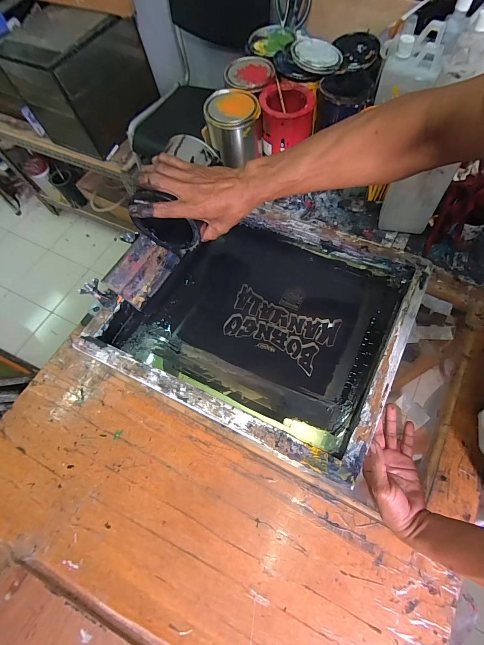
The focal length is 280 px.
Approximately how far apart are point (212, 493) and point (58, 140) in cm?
131.5

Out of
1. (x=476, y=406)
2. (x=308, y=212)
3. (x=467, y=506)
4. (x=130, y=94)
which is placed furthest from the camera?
(x=130, y=94)

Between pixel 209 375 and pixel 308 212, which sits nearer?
pixel 209 375

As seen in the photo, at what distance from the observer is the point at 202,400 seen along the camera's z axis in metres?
0.43

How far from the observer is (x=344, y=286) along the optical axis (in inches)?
20.75

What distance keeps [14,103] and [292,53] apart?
3.886ft

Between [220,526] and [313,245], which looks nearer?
[220,526]

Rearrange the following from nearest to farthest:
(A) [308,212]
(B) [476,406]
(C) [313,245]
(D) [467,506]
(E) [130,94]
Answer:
(D) [467,506] < (B) [476,406] < (C) [313,245] < (A) [308,212] < (E) [130,94]

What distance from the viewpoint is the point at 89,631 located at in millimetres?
362

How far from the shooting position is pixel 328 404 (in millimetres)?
430

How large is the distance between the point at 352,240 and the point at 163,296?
14.77 inches

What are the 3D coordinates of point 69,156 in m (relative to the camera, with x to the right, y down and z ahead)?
(-0.626, -0.603, 1.243)

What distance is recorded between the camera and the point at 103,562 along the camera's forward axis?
0.40m

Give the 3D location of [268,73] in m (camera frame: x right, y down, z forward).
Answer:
(0.064, -0.498, 0.635)

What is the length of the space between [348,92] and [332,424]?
0.62 m

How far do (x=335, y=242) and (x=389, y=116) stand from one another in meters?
0.22

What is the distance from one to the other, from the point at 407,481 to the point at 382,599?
0.16m

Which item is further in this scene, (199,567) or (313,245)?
(313,245)

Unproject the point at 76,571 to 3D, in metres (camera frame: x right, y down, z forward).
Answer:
(-0.232, 0.361, 0.403)

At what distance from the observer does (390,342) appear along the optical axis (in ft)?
1.38

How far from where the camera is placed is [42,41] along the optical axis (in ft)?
3.17

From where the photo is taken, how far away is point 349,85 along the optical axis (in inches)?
22.70

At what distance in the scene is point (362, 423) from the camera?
37.0 cm
